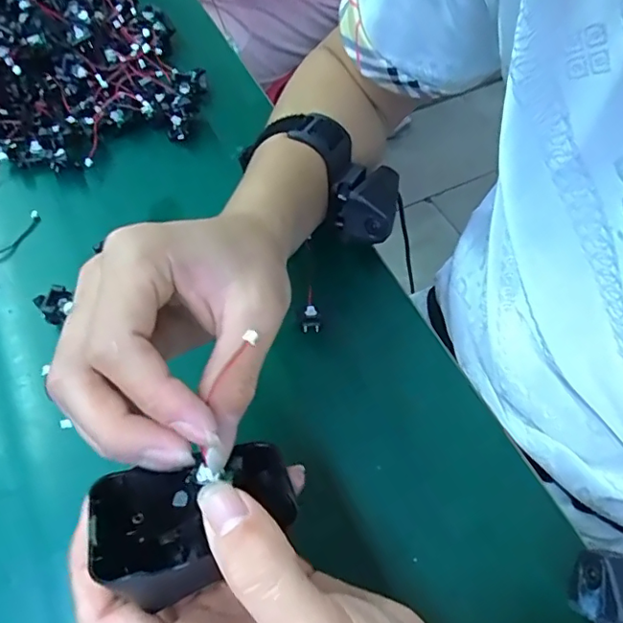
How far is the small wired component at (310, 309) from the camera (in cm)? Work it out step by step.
Opposite edges: (308, 286), (308, 331)
Real size ≈ 2.7 cm
Apparent size = 331 − 286 = 45 px
Focal length ≈ 560 px
Depth = focal length × real size / apparent size = 560 × 2.7 / 45 = 33.6 cm
